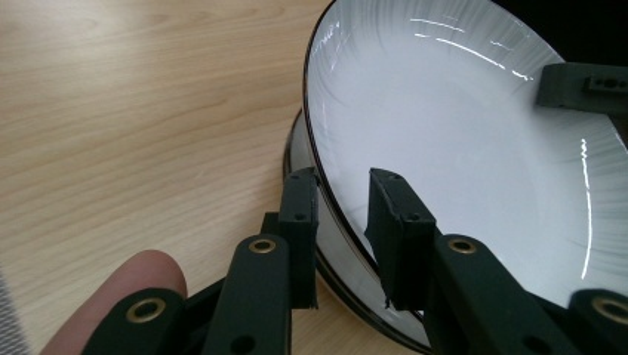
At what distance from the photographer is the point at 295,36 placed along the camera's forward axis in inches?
11.82

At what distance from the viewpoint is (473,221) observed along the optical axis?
0.555ft

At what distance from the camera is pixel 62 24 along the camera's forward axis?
20.9 centimetres

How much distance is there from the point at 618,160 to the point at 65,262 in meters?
0.282

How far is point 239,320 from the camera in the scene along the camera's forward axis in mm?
51

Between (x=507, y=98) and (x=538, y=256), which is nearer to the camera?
(x=538, y=256)

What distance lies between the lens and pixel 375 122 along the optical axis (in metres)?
0.172

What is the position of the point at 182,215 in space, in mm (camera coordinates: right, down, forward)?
(-70, 20, 171)

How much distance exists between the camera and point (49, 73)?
0.612 ft

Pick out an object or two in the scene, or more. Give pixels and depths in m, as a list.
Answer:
- white plate (459, 126): 0.187 m

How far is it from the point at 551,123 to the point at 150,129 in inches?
9.38

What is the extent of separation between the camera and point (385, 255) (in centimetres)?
8.1

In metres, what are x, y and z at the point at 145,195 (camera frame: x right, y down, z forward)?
(-0.089, 0.010, 0.169)

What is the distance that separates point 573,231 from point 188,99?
24.1cm

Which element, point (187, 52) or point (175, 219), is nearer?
point (175, 219)

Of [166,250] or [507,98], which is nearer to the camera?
[166,250]

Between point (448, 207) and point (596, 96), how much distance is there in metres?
0.100

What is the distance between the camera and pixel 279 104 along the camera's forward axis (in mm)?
243
